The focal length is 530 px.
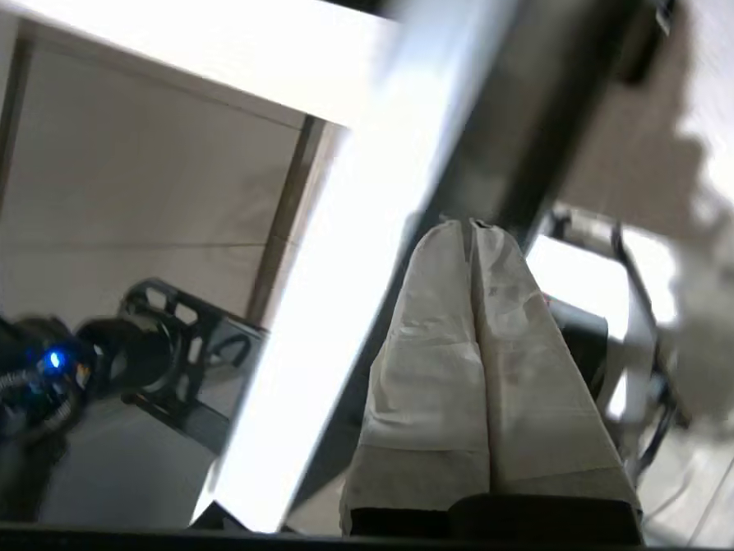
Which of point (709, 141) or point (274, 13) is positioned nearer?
point (709, 141)

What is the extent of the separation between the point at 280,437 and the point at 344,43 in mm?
390

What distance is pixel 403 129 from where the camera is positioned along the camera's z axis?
0.16 metres

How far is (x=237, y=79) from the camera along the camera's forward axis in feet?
1.75

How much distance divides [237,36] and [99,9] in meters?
0.20

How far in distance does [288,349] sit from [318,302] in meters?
0.02

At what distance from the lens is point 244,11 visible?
520 millimetres

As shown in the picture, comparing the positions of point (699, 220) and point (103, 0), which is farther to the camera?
point (103, 0)

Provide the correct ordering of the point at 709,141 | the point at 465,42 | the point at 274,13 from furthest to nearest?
1. the point at 274,13
2. the point at 709,141
3. the point at 465,42

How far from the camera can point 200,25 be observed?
1.791ft

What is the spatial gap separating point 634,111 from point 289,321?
323 mm

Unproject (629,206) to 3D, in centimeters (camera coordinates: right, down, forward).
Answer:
(19.8, -5.2, 38.2)

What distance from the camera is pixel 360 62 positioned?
1.529 ft

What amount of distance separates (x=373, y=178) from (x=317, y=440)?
8.9cm

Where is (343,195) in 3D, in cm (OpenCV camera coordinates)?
(-0.7, -2.5, 16.9)

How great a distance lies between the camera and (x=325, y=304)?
6.88 inches

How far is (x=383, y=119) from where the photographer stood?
162 millimetres

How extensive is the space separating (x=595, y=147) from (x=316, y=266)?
0.30 metres

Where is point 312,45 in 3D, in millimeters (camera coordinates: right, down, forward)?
(-48, -210, 488)

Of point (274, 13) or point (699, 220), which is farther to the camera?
point (274, 13)

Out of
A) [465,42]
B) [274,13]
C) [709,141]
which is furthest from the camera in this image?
[274,13]

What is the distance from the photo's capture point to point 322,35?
1.583 ft

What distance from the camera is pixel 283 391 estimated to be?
0.596ft
